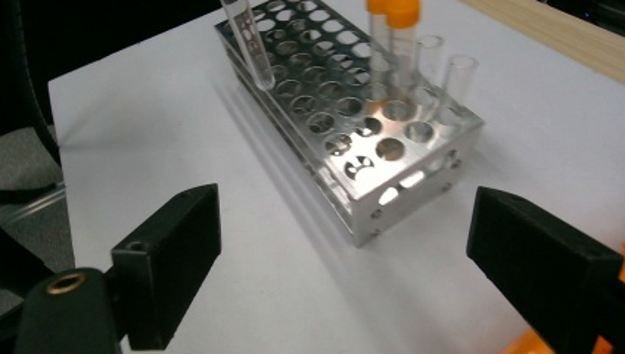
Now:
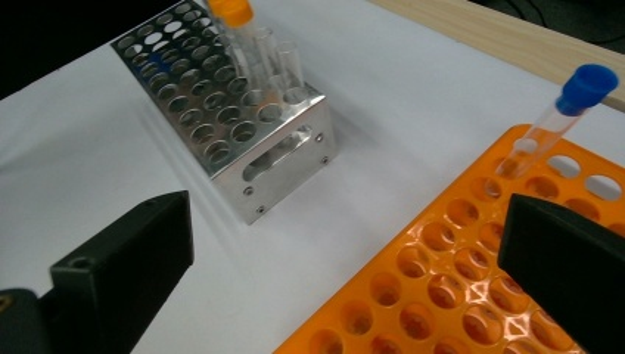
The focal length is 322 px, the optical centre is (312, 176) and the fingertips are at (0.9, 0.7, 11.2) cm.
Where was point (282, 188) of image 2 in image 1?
[401, 212]
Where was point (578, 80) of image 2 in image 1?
out of view
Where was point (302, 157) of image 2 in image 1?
[433, 182]
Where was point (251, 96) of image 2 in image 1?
[392, 108]
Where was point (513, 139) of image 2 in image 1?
out of view
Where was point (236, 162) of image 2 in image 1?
[384, 184]
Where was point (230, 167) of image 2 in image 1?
[378, 188]
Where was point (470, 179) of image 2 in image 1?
out of view
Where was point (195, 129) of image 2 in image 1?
[328, 136]
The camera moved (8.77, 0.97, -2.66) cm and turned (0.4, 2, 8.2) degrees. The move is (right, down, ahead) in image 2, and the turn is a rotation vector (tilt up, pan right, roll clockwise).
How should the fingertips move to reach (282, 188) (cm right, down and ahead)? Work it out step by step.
Match in image 1: (401, 212)
Lens distortion: small
Without the rotation = (401, 212) rotated by (-0.4, -2, -8.2) degrees = (393, 202)
Shift in x = 393 - 282 = 111 px
Pixels from centre = 393 - 312 = 81 px
Depth = (focal length × move right - pixels from centre × move ahead) / shift = (322 × 8.77 - 81 × (-2.66)) / 111 = (2823.94 - (-215.46)) / 111 = 3039.4 / 111 = 27.4 cm
Right of the camera = (x - centre x) × depth / focal length = (282 - 312) × 27.4 / 322 = -2.6 cm
Down from the camera = (y - centre y) × depth / focal length = (188 - 176) × 27.4 / 322 = 1.0 cm
From the fingertips = (right, down, depth) - fingertips = (-2.6, 1.0, 27.4) - (0.9, 0.7, 11.2) = (-3.5, 0.3, 16.2) cm
Between the fingers? no
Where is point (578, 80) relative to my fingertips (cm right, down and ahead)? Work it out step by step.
Match in image 1: out of view, so can't triangulate
Depth ≈ 13.6 cm
Right of the camera ≈ 11.4 cm
Down from the camera ≈ -4.1 cm
From the fingertips = (right, down, depth) - fingertips = (11.4, -4.1, 13.6) - (0.9, 0.7, 11.2) = (10.5, -4.8, 2.4) cm
Between the fingers? no
